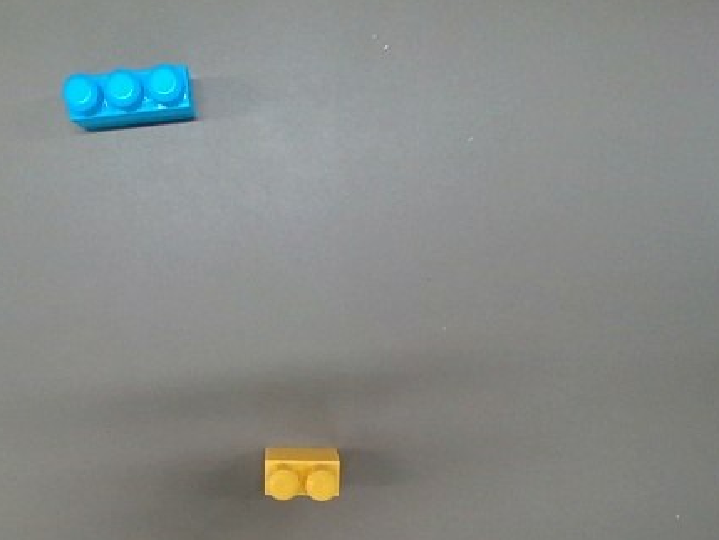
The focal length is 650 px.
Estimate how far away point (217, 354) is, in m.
0.562
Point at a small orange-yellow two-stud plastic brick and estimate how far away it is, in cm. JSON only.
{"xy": [297, 470], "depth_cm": 54.2}
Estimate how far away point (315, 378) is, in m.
0.564
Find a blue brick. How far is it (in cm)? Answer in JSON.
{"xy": [121, 98], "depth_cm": 49.3}
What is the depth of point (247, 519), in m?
0.587
